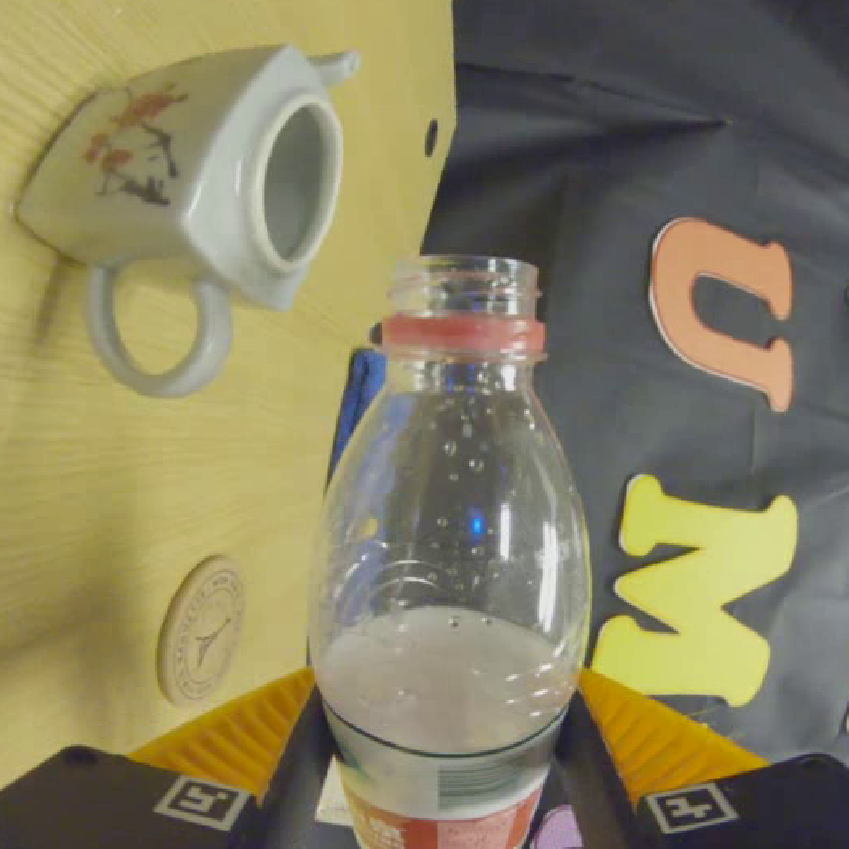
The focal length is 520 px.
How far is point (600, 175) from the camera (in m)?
0.703
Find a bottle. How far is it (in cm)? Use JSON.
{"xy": [451, 595], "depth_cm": 9.3}
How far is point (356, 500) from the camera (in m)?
0.101
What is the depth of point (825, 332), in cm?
72.8
